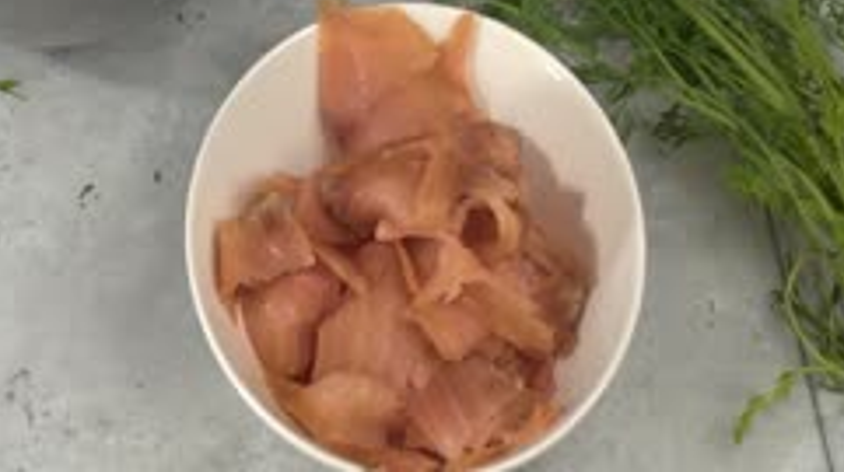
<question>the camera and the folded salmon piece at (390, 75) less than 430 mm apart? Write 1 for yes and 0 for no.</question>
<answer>0</answer>
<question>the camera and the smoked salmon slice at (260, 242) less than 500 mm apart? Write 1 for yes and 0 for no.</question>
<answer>0</answer>
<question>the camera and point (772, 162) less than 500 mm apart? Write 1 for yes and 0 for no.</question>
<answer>0</answer>
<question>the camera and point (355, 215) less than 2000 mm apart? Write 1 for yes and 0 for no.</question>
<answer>1</answer>
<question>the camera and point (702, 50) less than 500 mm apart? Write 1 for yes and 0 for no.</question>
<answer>0</answer>
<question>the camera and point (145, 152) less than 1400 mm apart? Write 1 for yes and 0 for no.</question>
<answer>1</answer>
